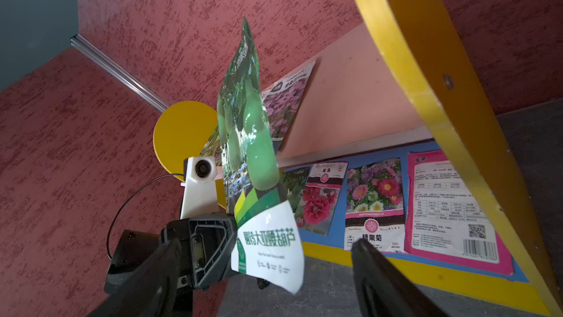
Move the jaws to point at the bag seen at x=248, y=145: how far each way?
left by 1.1 cm / up by 0.9 cm
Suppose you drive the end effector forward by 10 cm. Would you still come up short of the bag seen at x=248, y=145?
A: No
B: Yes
A
